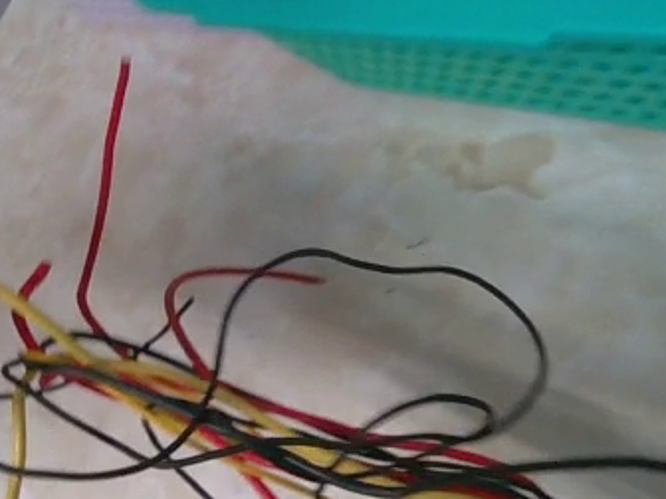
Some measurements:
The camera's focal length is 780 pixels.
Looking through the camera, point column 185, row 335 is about 36 centimeters away.
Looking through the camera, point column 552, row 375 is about 26 centimeters away.
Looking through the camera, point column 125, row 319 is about 39 centimeters away.
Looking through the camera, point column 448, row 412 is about 27 centimeters away.
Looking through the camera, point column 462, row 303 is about 29 centimeters away.
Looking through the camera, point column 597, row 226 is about 27 centimeters away.
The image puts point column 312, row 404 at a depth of 30 centimeters.
